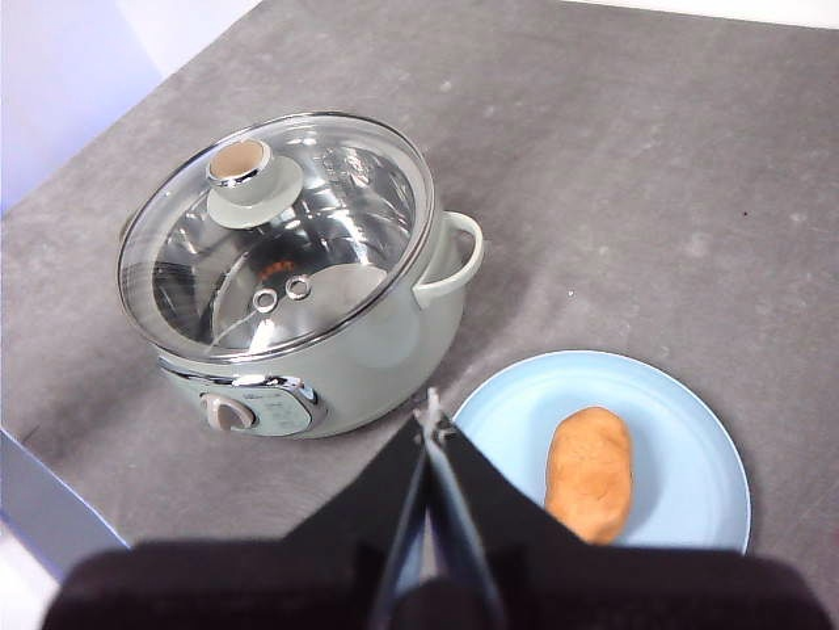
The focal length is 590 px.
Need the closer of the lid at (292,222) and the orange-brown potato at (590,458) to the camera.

The orange-brown potato is nearer the lens.

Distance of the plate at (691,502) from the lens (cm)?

Its depth is about 39 centimeters.

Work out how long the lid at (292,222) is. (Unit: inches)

9 inches, roughly.

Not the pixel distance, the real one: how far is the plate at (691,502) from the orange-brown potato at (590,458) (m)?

They're about 0.08 meters apart.

